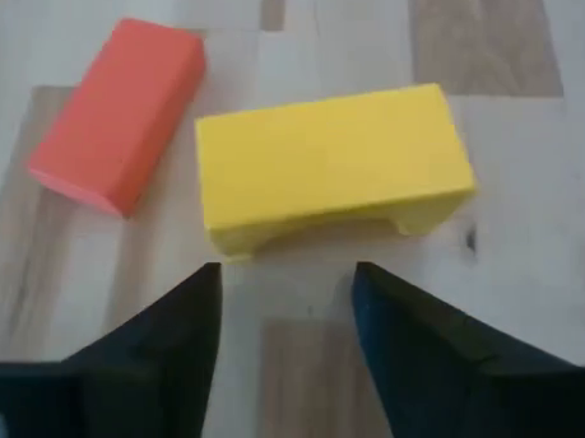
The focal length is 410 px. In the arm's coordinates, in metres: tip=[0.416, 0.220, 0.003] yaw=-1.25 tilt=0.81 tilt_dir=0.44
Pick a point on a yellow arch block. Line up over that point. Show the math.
Yellow arch block: pixel (333, 166)
Going straight down, the gripper lands at: (289, 285)
Offset right in the picture: about 0.012 m
Offset up in the picture: about 0.019 m
Picture right, in the arm's axes = (cos(yaw), sin(yaw)) = (cos(-1.25), sin(-1.25)) = (0.315, -0.949)
Picture up, in the arm's axes = (-sin(yaw), cos(yaw)) = (0.949, 0.315)
Move = offset right * picture right + offset up * picture up = 0.012 * (0.315, -0.949) + 0.019 * (0.949, 0.315) = (0.022, -0.005) m
Goal = tip + move = (0.416, 0.220) + (0.022, -0.005) = (0.438, 0.215) m
Distance to move = sqrt(0.022^2 + (-0.005)^2) = 0.023 m
Lined up already (within 0.02 m)? 0.023 >= 0.02, so no
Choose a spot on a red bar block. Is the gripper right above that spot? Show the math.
Red bar block: pixel (120, 112)
Going straight down, the gripper lands at: (289, 285)
Offset right in the picture: about -0.047 m
Offset up in the picture: about 0.047 m
Picture right, in the arm's axes = (cos(yaw), sin(yaw)) = (cos(-1.25), sin(-1.25)) = (0.315, -0.949)
Picture up, in the arm's axes = (-sin(yaw), cos(yaw)) = (0.949, 0.315)
Move = offset right * picture right + offset up * picture up = -0.047 * (0.315, -0.949) + 0.047 * (0.949, 0.315) = (0.030, 0.059) m
Goal = tip + move = (0.416, 0.220) + (0.030, 0.059) = (0.446, 0.279) m
Distance to move = sqrt(0.030^2 + 0.059^2) = 0.066 m
Lined up (within 0.02 m)? 0.066 >= 0.02, so no
